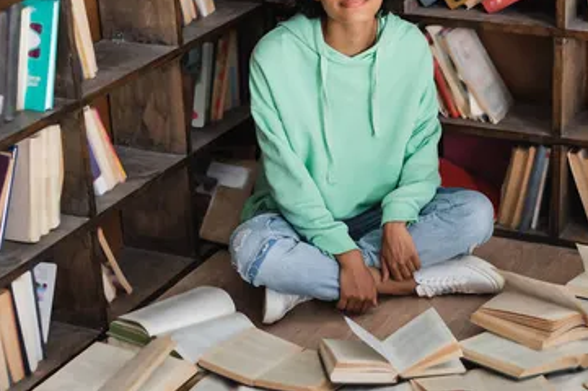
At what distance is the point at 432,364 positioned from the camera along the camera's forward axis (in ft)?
8.83

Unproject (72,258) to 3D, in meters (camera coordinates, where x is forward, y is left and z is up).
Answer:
(3.11, 0.51, -0.14)

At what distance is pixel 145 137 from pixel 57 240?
54 centimetres

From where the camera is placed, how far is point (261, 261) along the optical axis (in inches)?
120

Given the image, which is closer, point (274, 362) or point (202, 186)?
point (274, 362)

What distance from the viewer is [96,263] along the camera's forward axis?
309 cm

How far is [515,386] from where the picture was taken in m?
2.62

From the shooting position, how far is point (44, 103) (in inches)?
113

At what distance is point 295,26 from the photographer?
3134 millimetres

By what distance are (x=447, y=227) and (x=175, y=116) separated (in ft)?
2.43

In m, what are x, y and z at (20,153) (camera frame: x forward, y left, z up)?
(2.85, 0.58, 0.09)

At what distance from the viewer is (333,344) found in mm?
2751

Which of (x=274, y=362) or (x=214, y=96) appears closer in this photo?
(x=274, y=362)

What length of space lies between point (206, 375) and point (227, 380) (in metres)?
0.05

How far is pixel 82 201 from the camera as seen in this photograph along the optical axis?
3.03 m

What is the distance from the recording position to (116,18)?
329 centimetres

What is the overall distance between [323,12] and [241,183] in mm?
581

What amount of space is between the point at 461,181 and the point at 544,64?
0.39m

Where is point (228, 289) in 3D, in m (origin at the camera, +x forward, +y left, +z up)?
(3.26, 0.16, -0.23)

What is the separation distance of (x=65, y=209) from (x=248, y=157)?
78 centimetres

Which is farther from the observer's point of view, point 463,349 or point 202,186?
point 202,186
